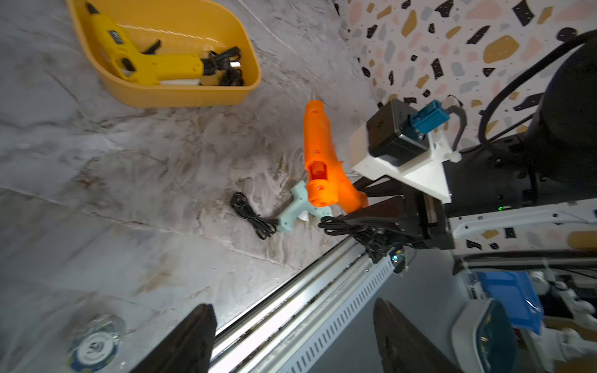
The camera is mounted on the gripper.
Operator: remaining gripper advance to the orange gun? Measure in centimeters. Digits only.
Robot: 10.4
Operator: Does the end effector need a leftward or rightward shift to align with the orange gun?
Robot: right
